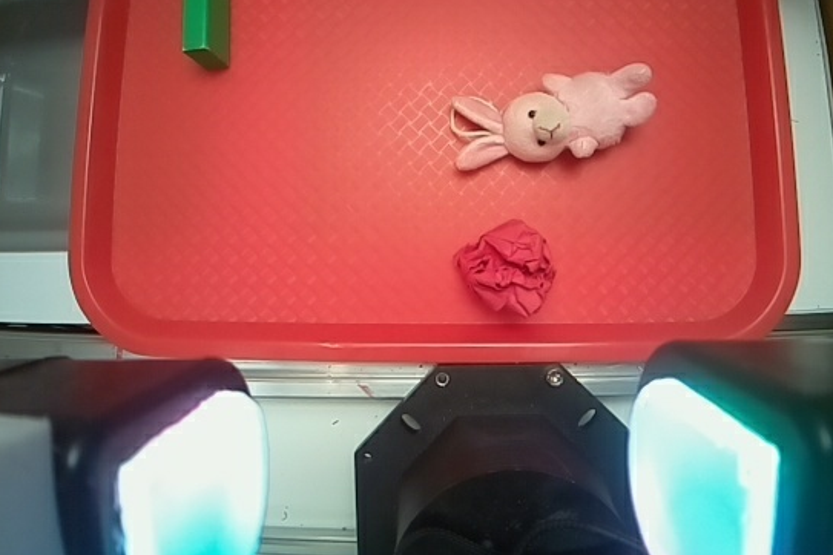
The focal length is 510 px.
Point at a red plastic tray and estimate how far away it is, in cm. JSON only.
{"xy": [422, 338], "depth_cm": 27.5}
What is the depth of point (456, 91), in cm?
29.4
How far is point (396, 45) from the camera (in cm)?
29.9
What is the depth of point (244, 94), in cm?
30.0
